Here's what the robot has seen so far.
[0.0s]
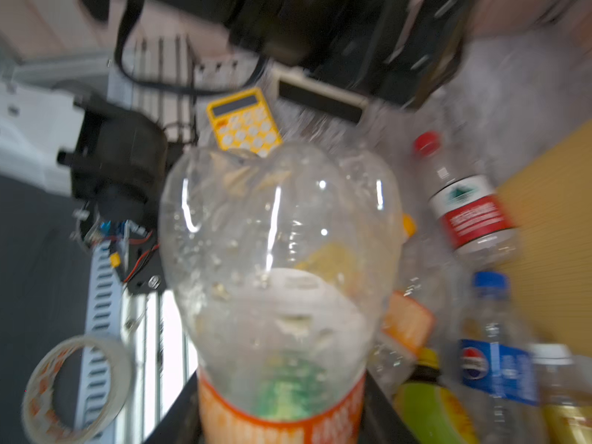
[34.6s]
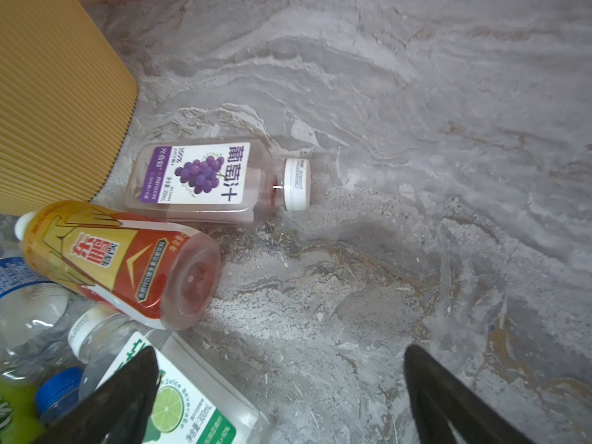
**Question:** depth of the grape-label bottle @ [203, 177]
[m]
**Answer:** About 0.200 metres

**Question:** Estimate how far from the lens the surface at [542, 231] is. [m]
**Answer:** About 0.195 metres

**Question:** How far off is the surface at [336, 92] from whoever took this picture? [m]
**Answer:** About 0.258 metres

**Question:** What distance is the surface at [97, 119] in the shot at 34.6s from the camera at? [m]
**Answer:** About 0.245 metres

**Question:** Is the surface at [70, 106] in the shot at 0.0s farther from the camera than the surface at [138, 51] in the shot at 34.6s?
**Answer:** No

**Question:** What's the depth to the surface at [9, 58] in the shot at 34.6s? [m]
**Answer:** About 0.169 metres

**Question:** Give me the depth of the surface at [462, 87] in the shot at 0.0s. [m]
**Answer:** About 0.445 metres

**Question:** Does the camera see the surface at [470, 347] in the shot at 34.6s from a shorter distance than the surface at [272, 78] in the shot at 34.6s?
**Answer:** Yes

